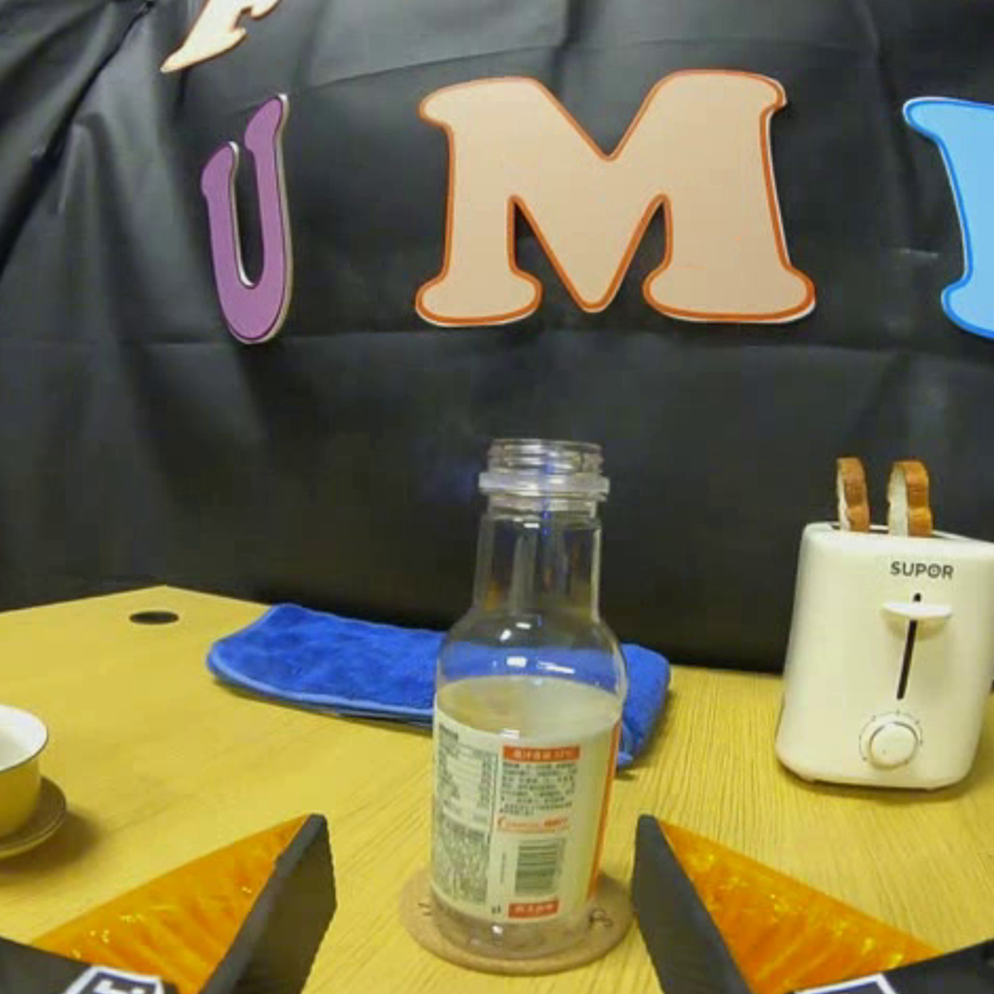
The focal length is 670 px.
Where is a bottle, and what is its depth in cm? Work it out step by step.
Location: (526, 716)
Opposite edges: (435, 695), (622, 705)
Size in pixels = √((622 − 435)² + (705 − 695)²) = 187 px
True size ≈ 5.3 cm
Distance = focal length × true size / size in pixels = 670 × 5.3 / 187 = 19.0 cm
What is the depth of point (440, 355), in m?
0.650
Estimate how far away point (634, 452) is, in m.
0.589
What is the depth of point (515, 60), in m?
0.572
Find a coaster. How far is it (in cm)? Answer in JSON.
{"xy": [522, 959], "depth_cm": 18.7}
